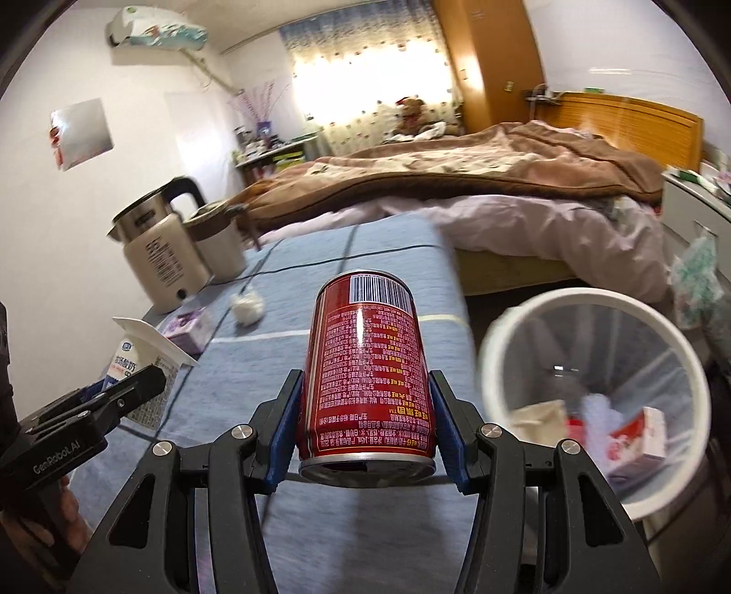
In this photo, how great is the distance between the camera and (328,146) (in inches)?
94.89

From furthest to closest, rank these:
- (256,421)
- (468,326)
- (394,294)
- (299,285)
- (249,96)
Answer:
1. (249,96)
2. (299,285)
3. (468,326)
4. (394,294)
5. (256,421)

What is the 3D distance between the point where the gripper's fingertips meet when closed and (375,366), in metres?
0.04

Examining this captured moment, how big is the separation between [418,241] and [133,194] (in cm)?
168.5

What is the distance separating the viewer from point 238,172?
2219 millimetres

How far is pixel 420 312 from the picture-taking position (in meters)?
0.28

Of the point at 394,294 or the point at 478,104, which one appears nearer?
the point at 394,294

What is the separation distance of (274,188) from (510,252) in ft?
2.83

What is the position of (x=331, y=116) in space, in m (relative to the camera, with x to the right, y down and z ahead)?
(-0.300, -1.844, 2.248)

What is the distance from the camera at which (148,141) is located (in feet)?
3.84

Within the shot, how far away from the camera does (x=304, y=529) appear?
138mm

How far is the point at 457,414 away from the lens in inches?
3.35

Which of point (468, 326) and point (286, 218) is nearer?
point (468, 326)

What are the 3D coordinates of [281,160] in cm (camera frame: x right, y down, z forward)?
(-73.4, -132.1, 220.6)

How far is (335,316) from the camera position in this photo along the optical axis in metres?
0.11

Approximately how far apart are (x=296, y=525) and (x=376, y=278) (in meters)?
0.16

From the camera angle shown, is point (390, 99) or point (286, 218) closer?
point (286, 218)

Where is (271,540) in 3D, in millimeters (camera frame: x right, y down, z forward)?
(-61, 154, 132)

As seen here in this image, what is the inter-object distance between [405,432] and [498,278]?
2.219 ft

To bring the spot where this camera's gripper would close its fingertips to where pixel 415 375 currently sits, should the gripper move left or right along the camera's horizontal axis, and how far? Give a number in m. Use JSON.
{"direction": "right", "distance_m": 0.018}

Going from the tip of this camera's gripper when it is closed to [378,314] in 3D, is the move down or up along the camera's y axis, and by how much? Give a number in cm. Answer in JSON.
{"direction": "up", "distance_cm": 3.4}

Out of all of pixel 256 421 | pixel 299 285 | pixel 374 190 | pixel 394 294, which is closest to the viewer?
pixel 256 421

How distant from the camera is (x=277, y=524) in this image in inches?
5.59

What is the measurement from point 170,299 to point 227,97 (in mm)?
2749

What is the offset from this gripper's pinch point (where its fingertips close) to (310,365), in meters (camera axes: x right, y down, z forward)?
(-0.021, -0.014, -0.024)

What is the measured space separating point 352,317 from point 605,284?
829mm

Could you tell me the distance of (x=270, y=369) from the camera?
0.26 meters
